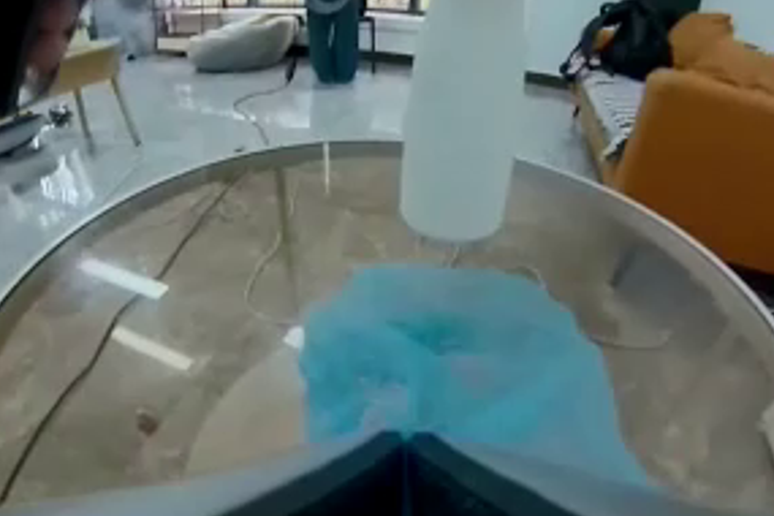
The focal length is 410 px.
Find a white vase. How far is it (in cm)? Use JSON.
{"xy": [471, 52], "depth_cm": 27.2}
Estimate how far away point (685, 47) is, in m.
1.680
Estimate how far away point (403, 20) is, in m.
3.418
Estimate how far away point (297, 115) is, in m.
2.125
